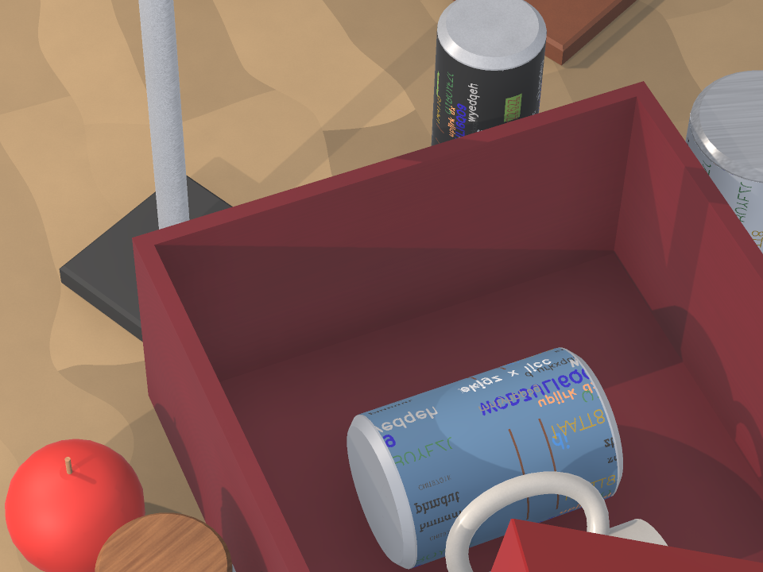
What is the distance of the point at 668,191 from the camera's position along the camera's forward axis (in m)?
1.10

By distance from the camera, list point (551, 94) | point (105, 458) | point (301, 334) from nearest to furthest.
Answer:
point (105, 458)
point (301, 334)
point (551, 94)

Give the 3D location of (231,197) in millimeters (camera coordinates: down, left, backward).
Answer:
(-47, 79, -1217)

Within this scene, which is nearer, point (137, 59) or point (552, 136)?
point (552, 136)

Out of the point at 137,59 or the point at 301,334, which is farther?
the point at 137,59

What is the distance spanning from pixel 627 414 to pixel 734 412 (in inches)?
2.12

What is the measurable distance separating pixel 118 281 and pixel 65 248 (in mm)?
49

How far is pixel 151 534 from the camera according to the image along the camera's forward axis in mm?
972

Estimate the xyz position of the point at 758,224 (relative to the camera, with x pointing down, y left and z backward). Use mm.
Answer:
(-30, -182, -1112)

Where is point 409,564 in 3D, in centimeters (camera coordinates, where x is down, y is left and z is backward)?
(12.6, -1.3, -104.1)

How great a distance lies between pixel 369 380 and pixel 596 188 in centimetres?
14.8

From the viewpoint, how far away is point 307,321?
1.13 metres

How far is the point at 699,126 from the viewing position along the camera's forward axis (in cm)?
110.5

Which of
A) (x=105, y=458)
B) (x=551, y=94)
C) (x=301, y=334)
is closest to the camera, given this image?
(x=105, y=458)

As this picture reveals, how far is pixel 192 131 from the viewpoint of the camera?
1247 millimetres

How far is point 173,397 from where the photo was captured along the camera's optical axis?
1.07 metres

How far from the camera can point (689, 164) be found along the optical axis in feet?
3.53

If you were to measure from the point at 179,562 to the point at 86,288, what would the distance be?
0.24m

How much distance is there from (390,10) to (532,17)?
0.21m

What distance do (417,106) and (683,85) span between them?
14.8 cm

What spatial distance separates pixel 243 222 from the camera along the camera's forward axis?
105.3 centimetres

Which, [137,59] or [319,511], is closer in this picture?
[319,511]

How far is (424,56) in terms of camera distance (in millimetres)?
1286
